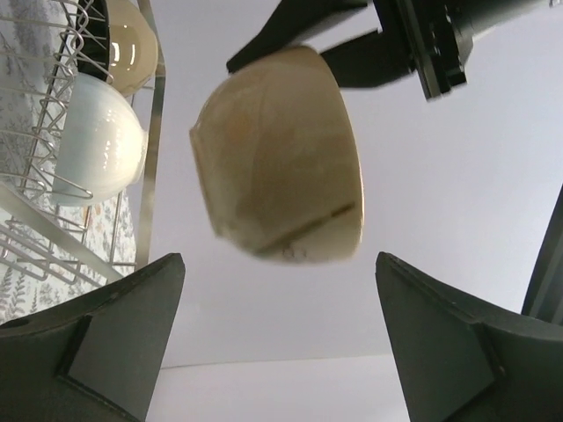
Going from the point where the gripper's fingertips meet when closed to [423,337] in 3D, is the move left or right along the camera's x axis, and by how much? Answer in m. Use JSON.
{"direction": "right", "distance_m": 0.042}

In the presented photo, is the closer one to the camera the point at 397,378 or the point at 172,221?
the point at 172,221

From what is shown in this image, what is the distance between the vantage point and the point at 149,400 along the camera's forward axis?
11.2 cm

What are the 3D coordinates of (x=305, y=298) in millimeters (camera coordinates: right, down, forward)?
(58, 203, 840)

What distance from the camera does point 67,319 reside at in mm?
75

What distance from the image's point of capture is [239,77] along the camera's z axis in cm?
15.9

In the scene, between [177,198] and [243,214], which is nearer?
[243,214]

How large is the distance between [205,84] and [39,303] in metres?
0.44

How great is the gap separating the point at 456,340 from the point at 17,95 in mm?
406

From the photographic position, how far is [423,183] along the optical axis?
0.74 meters

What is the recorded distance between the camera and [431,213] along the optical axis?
30.54 inches

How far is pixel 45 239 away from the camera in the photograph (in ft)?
1.20

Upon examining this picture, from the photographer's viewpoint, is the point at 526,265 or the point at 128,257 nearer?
the point at 128,257

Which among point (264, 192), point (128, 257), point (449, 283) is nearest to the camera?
point (264, 192)

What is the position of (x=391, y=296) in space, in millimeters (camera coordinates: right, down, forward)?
(40, 30, 127)

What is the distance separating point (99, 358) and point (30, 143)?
352 millimetres

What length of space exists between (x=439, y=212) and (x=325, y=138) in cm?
72.7

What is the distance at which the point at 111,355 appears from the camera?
8.7 centimetres

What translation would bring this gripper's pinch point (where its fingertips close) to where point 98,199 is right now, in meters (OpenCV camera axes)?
(-0.160, -0.033, 0.153)

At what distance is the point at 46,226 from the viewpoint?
17.5 centimetres

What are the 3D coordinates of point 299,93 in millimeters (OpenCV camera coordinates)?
(7, -49, 140)

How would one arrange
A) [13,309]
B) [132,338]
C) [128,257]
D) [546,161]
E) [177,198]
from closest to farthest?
[132,338], [13,309], [128,257], [177,198], [546,161]

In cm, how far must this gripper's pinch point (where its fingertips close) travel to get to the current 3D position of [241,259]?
64.2

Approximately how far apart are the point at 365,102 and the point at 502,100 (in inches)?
11.22

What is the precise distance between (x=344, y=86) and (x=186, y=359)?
87.0cm

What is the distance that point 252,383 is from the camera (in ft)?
2.73

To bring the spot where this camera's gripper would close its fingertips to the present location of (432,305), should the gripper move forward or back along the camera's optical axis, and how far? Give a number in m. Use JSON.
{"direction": "back", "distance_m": 0.057}
